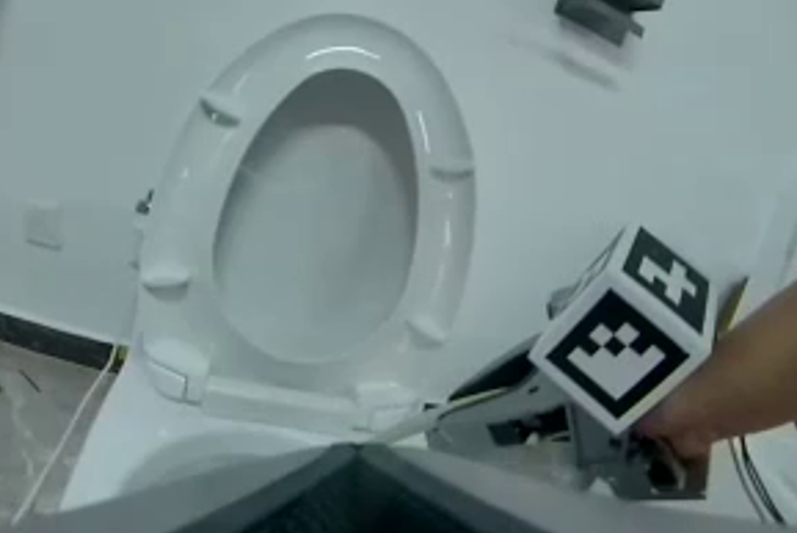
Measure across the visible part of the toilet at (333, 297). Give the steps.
Real span ~ 35.5 cm
Edges: (142, 241), (449, 331)
Apparent span = sqrt((449 - 142)**2 + (331 - 241)**2) = 320 px
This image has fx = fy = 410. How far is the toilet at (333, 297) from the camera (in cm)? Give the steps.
Depth = focal length * real span / apparent span = 410 * 35.5 / 320 = 45.5 cm
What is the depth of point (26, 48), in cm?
63.4
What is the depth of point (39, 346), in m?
0.860
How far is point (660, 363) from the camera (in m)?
0.171
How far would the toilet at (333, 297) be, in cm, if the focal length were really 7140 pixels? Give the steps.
Depth = focal length * real span / apparent span = 7140 * 35.5 / 320 = 792.1 cm
